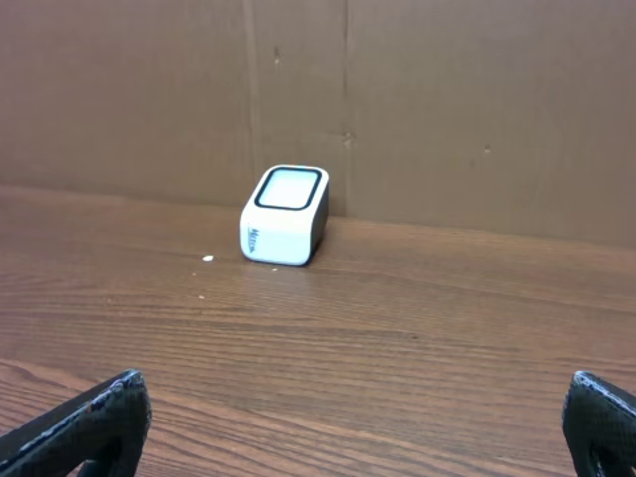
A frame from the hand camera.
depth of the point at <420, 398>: 33.1 centimetres
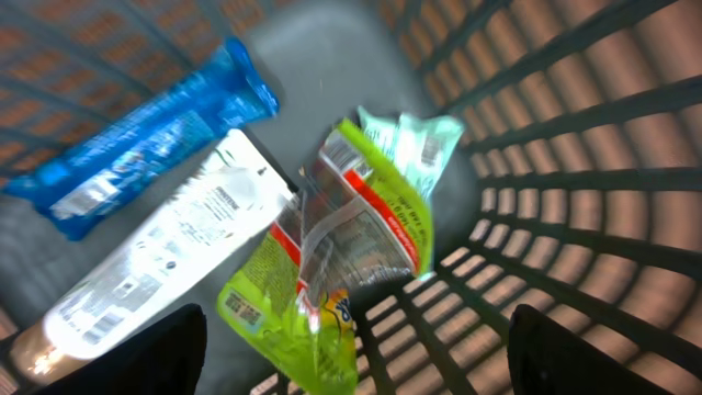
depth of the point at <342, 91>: 28.8 centimetres
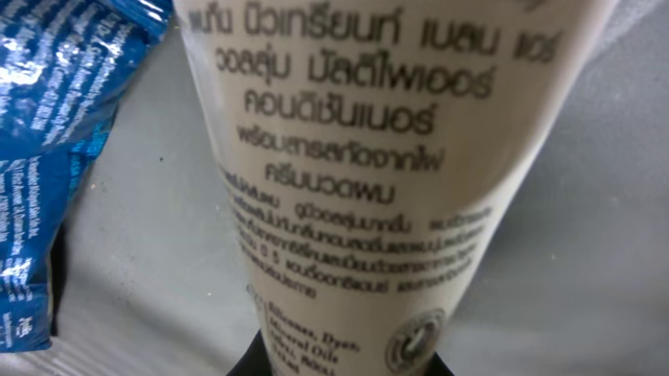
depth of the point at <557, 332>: 9.6 centimetres
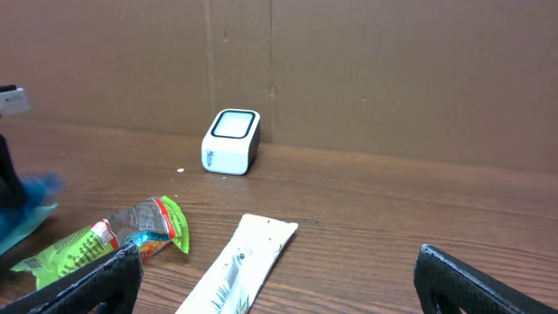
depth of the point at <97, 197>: 45.3 centimetres
